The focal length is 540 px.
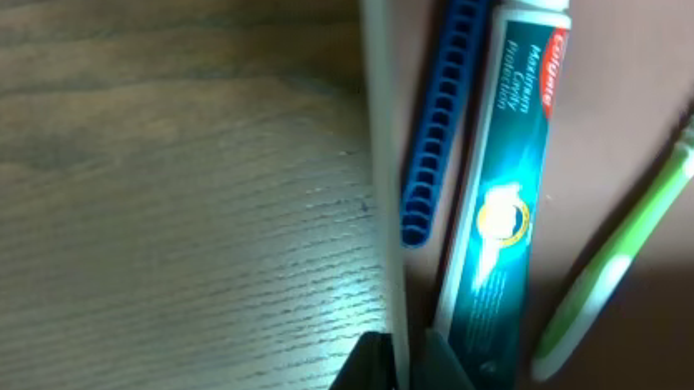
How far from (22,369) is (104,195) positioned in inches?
2.55

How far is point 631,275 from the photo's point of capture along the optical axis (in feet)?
0.56

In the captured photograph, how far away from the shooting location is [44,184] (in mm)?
170

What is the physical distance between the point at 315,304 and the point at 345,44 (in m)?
0.08

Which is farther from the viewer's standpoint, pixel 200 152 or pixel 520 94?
pixel 200 152

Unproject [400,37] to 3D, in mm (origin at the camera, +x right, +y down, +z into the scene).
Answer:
(16, -46, 155)

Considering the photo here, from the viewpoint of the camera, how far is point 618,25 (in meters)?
0.15

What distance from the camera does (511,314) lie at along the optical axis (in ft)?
0.54

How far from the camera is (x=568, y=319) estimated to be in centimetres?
17.2

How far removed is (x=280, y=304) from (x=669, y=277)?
0.421ft

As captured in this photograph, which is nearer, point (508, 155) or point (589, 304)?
point (508, 155)

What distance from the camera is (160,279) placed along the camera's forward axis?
17.7 cm

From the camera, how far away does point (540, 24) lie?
0.14 metres

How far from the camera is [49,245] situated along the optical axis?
17.5cm

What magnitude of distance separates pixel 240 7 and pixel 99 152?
0.200 feet

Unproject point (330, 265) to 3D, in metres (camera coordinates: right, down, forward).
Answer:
(-0.005, 0.022, 0.176)

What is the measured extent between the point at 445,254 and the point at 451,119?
4.2 cm

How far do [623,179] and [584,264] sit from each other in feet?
0.10

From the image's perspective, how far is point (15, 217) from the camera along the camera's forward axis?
17.3 cm

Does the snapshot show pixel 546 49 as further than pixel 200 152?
No

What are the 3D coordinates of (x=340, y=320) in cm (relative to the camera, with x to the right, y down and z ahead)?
(-0.2, 4.1, 18.1)
